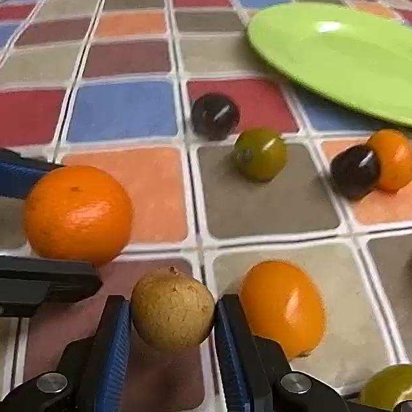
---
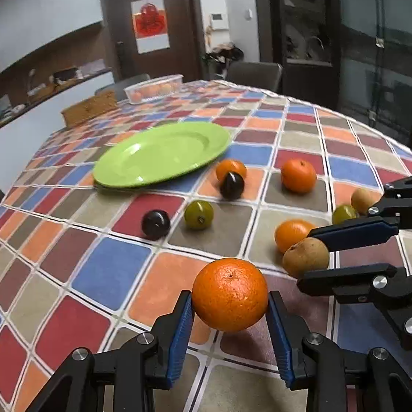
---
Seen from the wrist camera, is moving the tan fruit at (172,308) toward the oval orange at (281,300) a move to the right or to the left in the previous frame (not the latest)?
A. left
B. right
B. right
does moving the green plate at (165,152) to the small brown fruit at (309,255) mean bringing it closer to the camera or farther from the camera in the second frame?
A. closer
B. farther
A. closer
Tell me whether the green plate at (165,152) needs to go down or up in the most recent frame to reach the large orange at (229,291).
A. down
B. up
A. down
